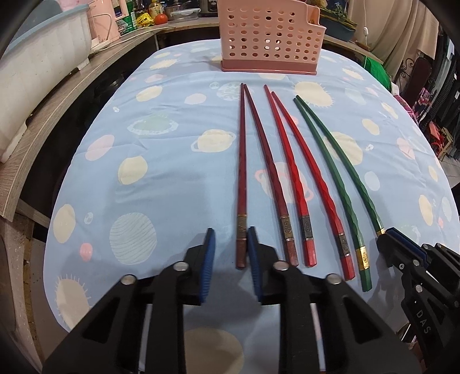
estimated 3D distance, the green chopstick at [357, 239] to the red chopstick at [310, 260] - 5 centimetres
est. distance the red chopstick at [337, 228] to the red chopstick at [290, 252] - 5 centimetres
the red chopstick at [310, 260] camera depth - 11 centimetres
